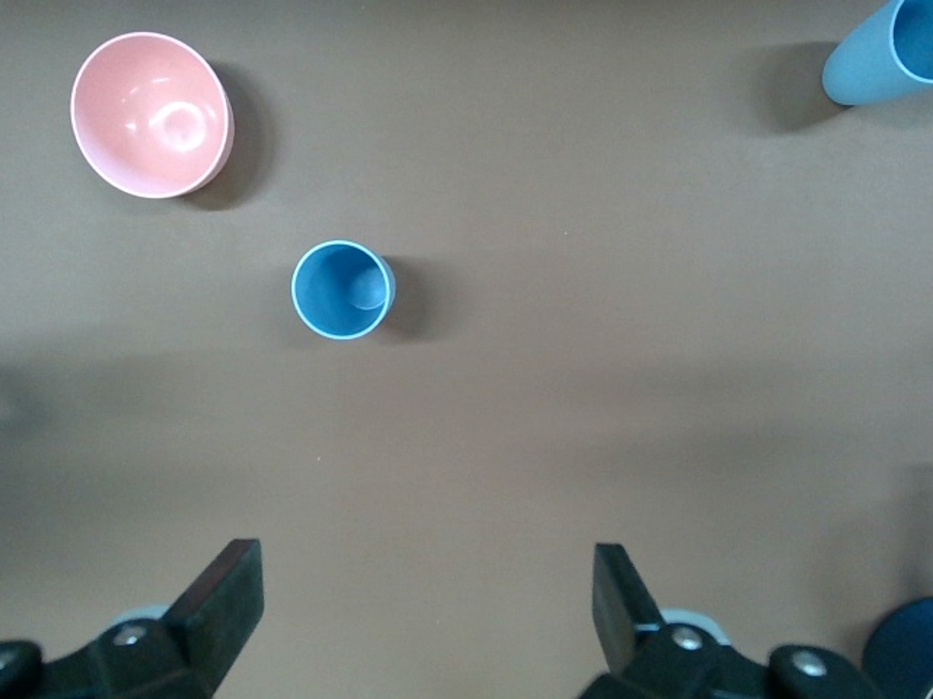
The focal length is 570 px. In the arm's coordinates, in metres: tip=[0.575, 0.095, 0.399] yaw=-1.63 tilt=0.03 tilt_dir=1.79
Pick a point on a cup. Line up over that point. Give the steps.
Cup: pixel (341, 283)
Going straight down, the gripper lands at: (466, 361)
Error right in the picture ≈ -0.119 m
Error up in the picture ≈ 0.079 m
Picture right, in the arm's axes = (cos(yaw), sin(yaw)) = (cos(-1.63), sin(-1.63)) = (-0.059, -0.998)
Picture up, in the arm's axes = (-sin(yaw), cos(yaw)) = (0.998, -0.059)
Move = error right × picture right + error up × picture up = -0.119 × (-0.059, -0.998) + 0.079 × (0.998, -0.059) = (0.086, 0.114) m
New position = tip + move = (0.575, 0.095) + (0.086, 0.114) = (0.661, 0.209) m
Length of the move = √(0.086² + 0.114²) = 0.143 m
Already lined up (within 0.02 m)? 0.143 ≥ 0.02, so no
